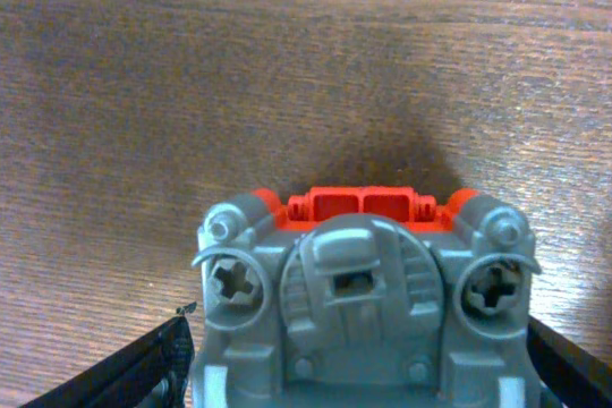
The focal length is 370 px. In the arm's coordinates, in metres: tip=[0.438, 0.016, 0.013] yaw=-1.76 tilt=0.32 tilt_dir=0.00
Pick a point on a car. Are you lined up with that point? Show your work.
Car: at (360, 296)
Spot straight below the gripper: (339, 337)
Gap right in the picture ≈ 0.005 m
Gap up in the picture ≈ 0.020 m
Picture right, in the arm's axes = (cos(yaw), sin(yaw)) = (cos(-1.76), sin(-1.76)) = (-0.188, -0.982)
Picture up, in the arm's axes = (-sin(yaw), cos(yaw)) = (0.982, -0.188)
Move = gap right × picture right + gap up × picture up = 0.005 × (-0.188, -0.982) + 0.020 × (0.982, -0.188) = (0.019, -0.009) m
Goal = tip + move = (0.438, 0.016) + (0.019, -0.009) = (0.457, 0.007) m
Length of the move = √(0.019² + (-0.009)²) = 0.021 m
Lined up (within 0.02 m)? 0.021 ≥ 0.02, so no
